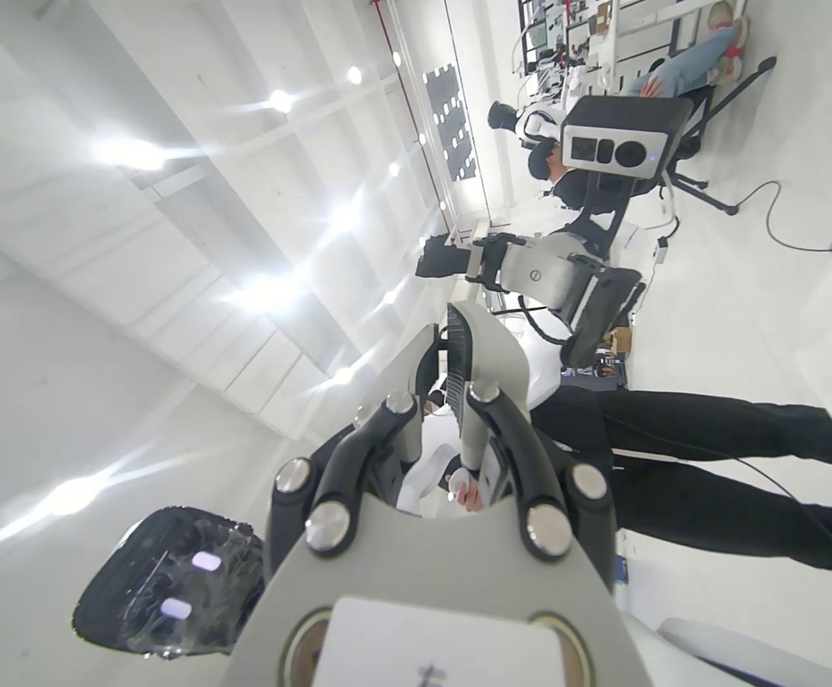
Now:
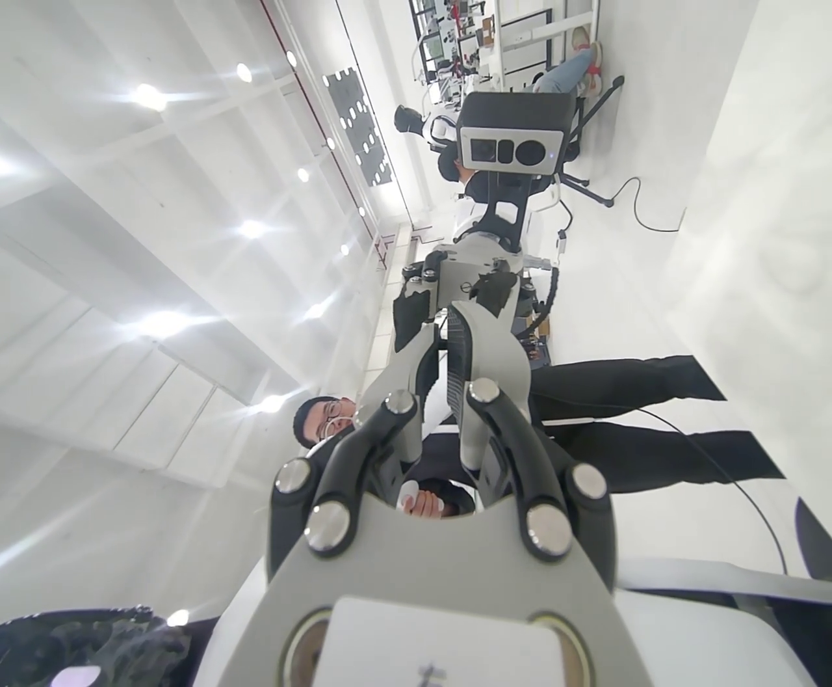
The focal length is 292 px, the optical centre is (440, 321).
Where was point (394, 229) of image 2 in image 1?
[472, 224]
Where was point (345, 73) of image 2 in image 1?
[444, 70]
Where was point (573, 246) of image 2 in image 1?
[676, 256]
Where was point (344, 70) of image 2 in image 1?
[443, 67]
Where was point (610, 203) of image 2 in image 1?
[733, 210]
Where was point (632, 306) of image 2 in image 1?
[747, 335]
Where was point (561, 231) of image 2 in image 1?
[663, 239]
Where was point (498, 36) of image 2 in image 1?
[614, 21]
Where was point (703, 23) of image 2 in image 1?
out of view
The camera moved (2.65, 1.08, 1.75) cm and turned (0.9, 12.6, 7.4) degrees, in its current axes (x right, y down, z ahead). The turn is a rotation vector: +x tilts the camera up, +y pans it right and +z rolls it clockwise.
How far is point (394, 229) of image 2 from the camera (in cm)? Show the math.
Same point in image 1: (472, 224)
Lens distortion: small
Without the rotation = (472, 224) rotated by (-0.9, -12.6, -7.4) degrees = (395, 229)
Disparity in x = 395 − 394 = 1 px, too small to triangulate
Depth by eye ≈ 735.0 cm
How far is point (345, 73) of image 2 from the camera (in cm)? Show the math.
Same point in image 1: (444, 70)
Lens distortion: small
Without the rotation = (444, 70) rotated by (-0.9, -12.6, -7.4) degrees = (346, 75)
Disparity in y = 75 − 73 = 2 px, too small to triangulate
Depth by eye ≈ 537.5 cm
